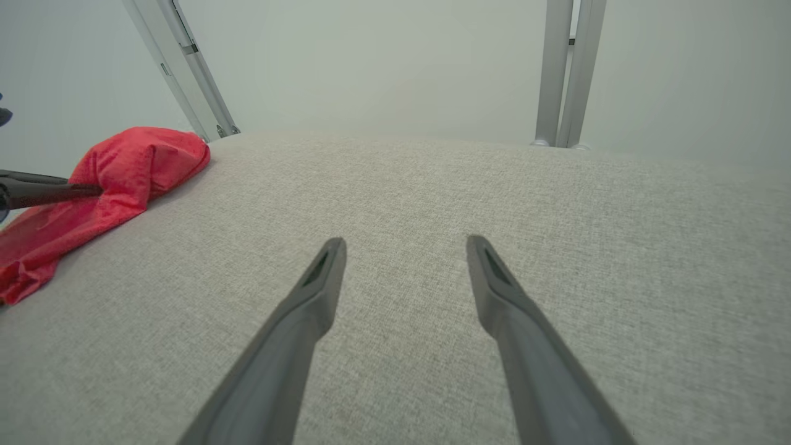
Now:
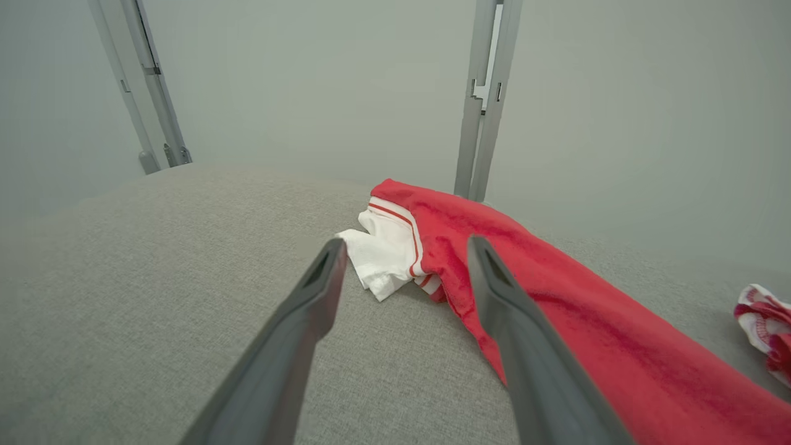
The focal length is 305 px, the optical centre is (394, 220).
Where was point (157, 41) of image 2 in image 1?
[188, 15]
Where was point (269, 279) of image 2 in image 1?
[270, 288]
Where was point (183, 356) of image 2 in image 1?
[134, 425]
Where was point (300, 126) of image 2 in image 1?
[340, 81]
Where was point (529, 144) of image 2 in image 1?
[652, 51]
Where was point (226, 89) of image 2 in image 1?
[260, 53]
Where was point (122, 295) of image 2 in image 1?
[96, 314]
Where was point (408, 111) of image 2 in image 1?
[467, 35]
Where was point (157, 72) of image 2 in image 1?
[194, 49]
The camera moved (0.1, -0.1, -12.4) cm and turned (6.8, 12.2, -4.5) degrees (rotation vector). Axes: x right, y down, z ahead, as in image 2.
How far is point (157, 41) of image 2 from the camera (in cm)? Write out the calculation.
Same point in image 1: (188, 15)
Lens distortion: too large to triangulate
Estimated depth: about 90.9 cm
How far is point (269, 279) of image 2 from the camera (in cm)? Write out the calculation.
Same point in image 1: (270, 288)
Lens distortion: small
With the camera's turn undone = (270, 288) rotated by (-6.8, -12.2, 4.5) degrees = (172, 324)
Shift in x = 172 - 269 = -97 px
Pixels from centre = 172 - 394 = -222 px
Depth = (focal length * move right - pixels from centre * move ahead) / shift = (305 * 0.1 - (-222) * (-12.4)) / (-97) = (30.5 - 2752.8) / (-97) = -2722.3 / (-97) = 28.1 cm
